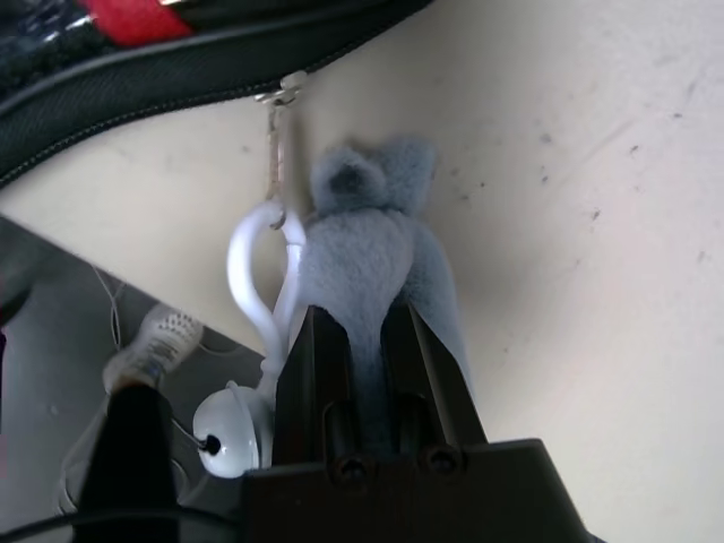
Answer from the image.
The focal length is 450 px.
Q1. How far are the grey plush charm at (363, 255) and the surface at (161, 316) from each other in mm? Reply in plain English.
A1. Approximately 1076 millimetres.

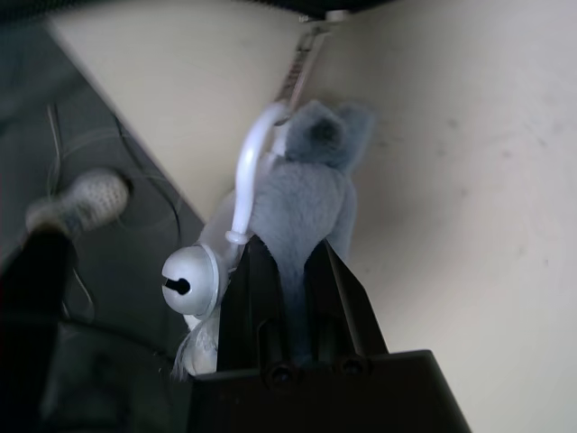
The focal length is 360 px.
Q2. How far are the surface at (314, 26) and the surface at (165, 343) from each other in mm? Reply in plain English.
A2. Approximately 1519 millimetres.

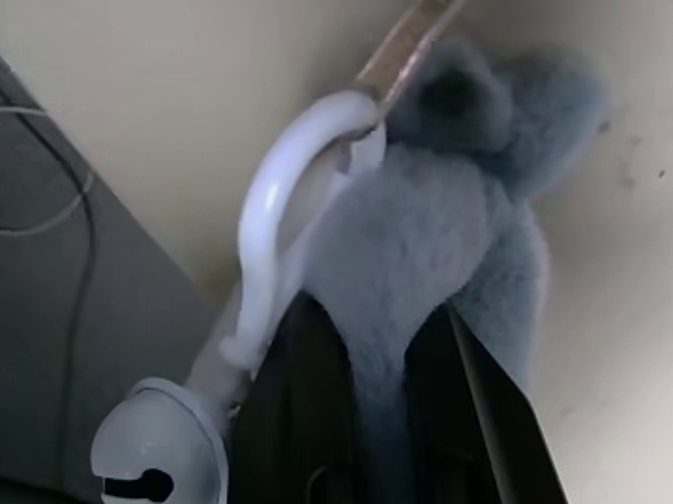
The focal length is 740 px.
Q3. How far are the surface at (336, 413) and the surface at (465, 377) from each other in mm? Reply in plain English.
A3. Approximately 19 millimetres.

